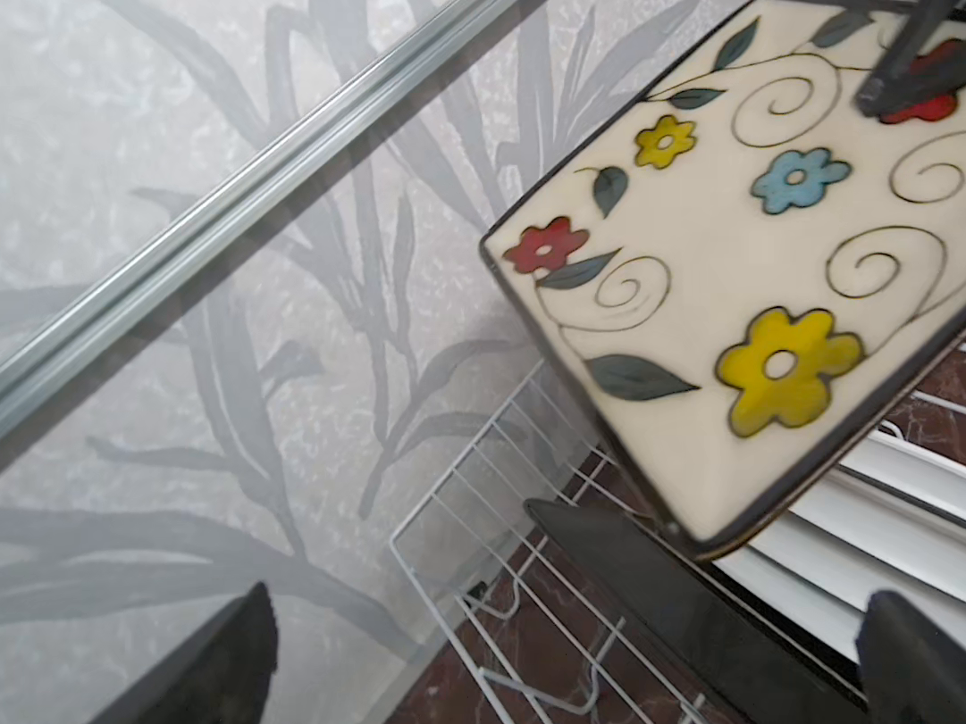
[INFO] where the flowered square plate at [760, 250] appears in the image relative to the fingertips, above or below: Above.
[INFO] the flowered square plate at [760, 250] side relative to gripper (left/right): Right.
